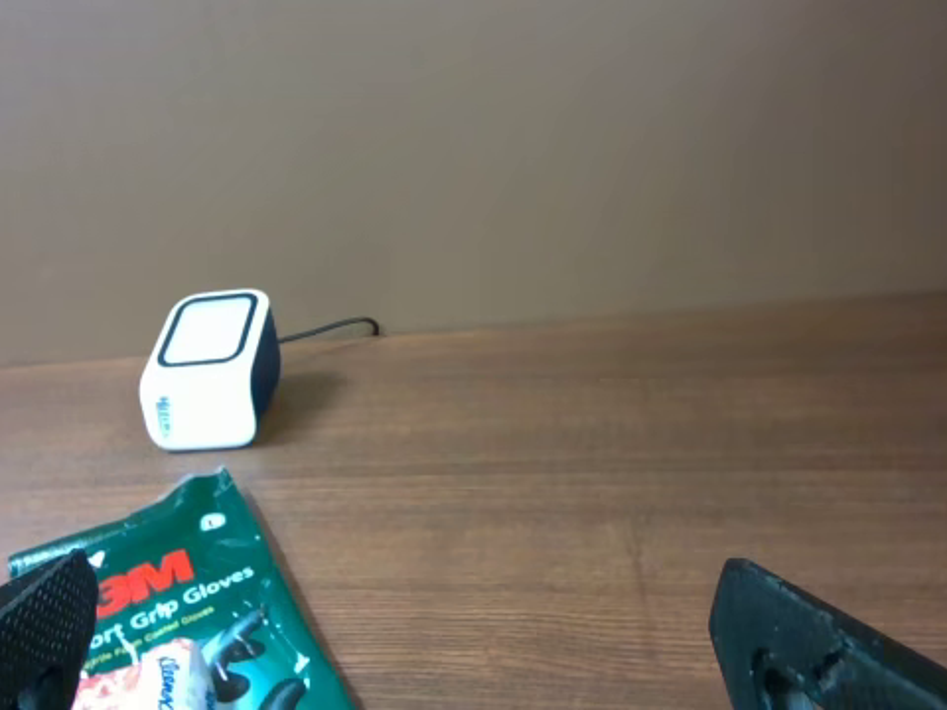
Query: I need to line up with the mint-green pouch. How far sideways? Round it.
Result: left: 11 centimetres
